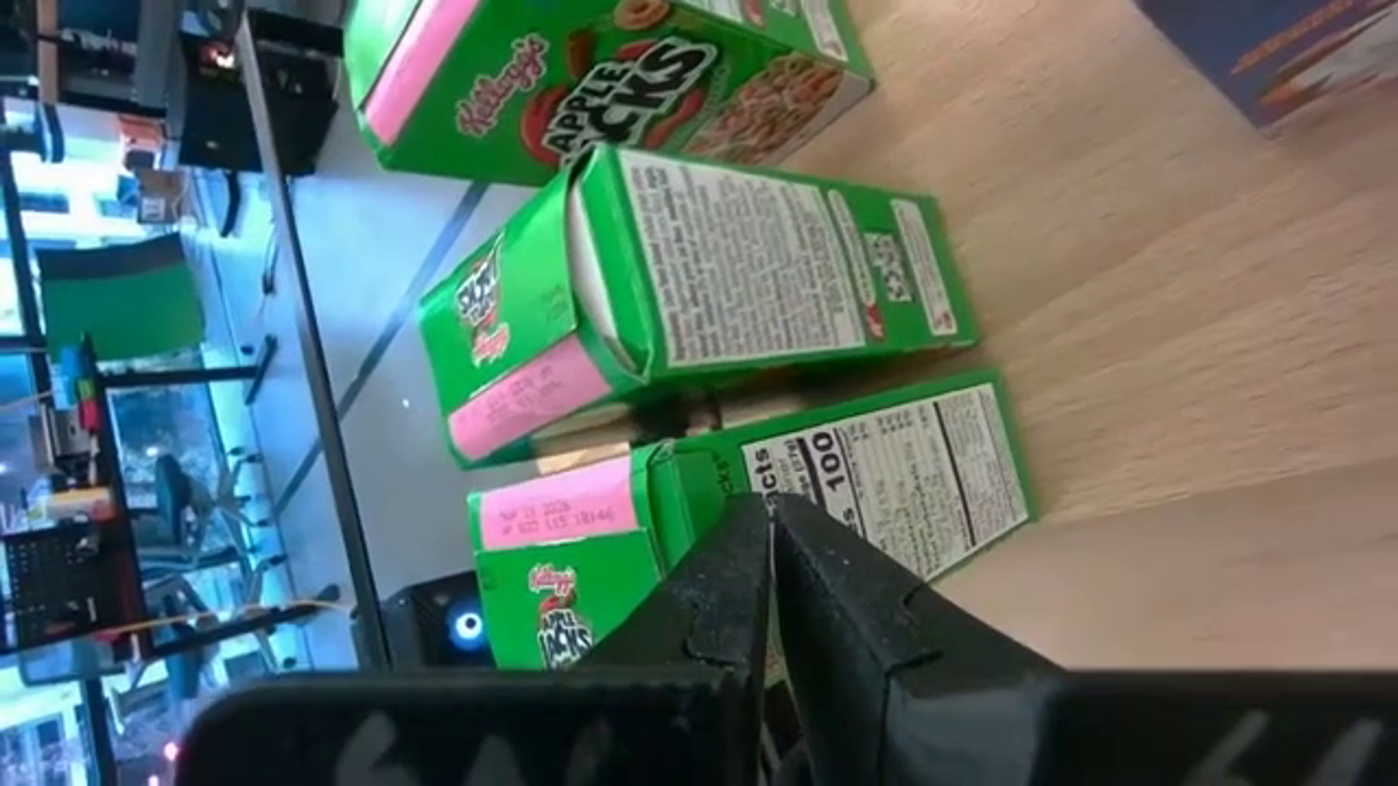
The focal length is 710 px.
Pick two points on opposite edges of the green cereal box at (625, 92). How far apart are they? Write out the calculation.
Physical size: about 13.7 cm
Edges: (352, 92), (866, 92)
Size in the image = 866 - 352 = 514 px
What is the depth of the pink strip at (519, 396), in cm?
13.2
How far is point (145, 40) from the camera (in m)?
2.571
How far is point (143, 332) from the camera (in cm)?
333.8
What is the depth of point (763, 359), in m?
0.126
